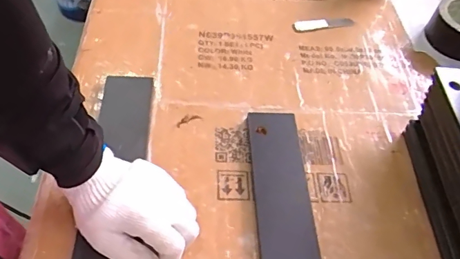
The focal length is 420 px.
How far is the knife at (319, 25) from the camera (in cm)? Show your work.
Opposite edges: (292, 27), (354, 22)
Real size across the view ~ 9.7 cm
Size in the image = sqrt((354 - 292)**2 + (27 - 22)**2) = 62 px
Distance = focal length * real size / size in the image = 420 * 9.7 / 62 = 65.7 cm
